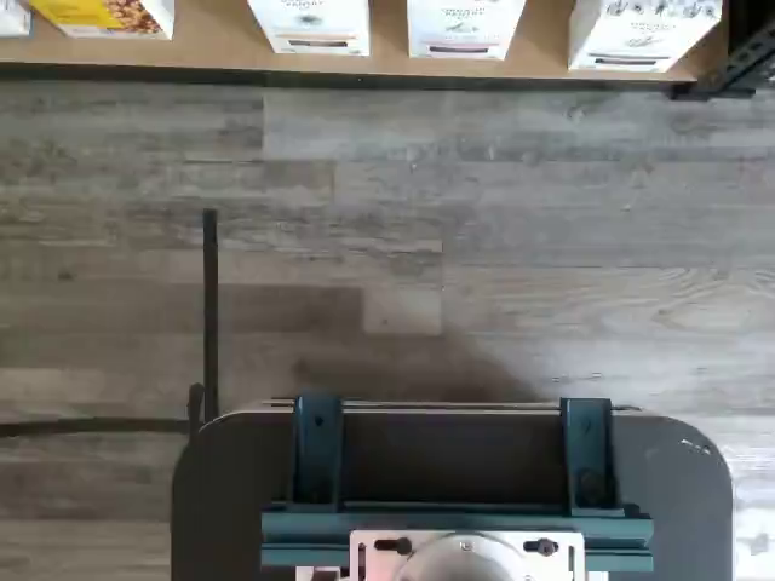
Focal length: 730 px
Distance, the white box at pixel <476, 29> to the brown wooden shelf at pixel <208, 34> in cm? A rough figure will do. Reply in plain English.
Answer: About 35 cm, straight-line.
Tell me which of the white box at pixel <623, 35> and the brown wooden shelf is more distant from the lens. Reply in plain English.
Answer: That's the brown wooden shelf.
